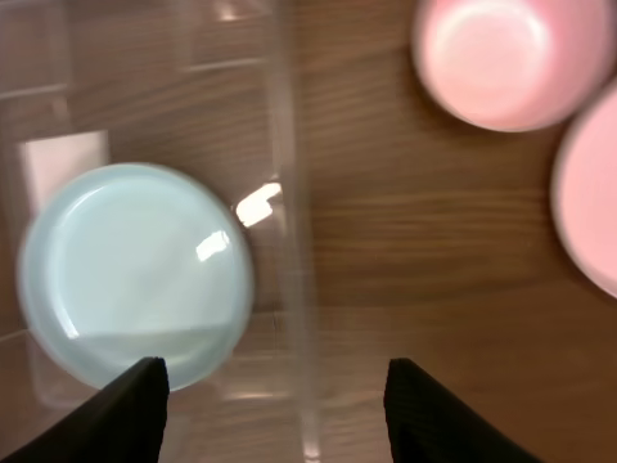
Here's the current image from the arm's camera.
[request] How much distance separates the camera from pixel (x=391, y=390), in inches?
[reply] 3.7 in
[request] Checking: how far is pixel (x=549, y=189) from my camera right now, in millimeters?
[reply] 340 mm
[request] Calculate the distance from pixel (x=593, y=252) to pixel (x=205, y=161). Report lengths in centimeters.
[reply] 31.6 cm
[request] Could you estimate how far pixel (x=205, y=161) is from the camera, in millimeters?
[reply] 340 mm
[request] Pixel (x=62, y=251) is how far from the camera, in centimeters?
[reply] 32.3 cm
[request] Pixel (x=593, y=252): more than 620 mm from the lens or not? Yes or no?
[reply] no
